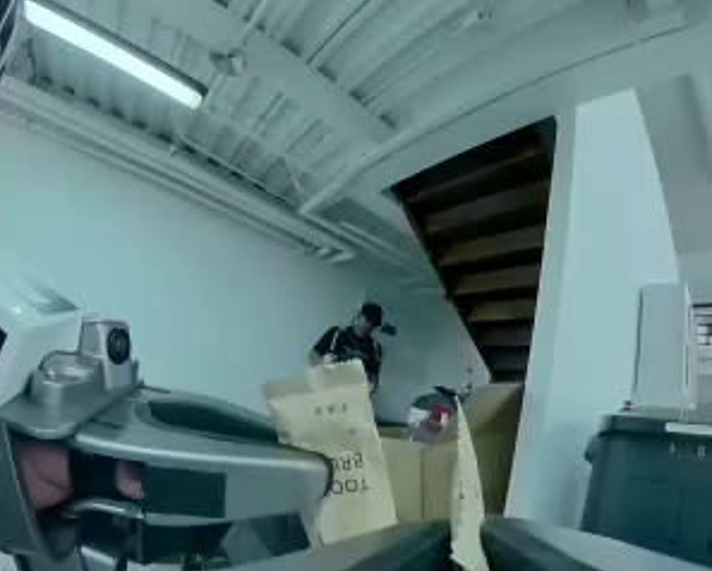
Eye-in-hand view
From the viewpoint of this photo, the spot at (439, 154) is 2.10 m away.
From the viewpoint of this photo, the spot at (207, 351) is 3.45 m away.
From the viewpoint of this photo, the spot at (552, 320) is 1.10 m away.
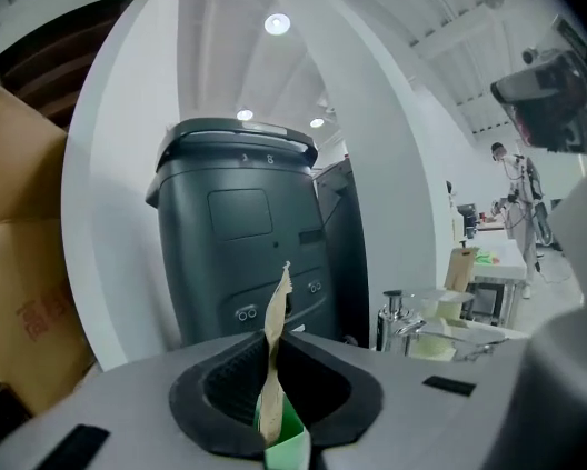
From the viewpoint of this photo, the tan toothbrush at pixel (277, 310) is 0.10 m away.
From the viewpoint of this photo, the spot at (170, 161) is 0.35 m away.
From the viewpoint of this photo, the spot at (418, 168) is 0.39 m away.
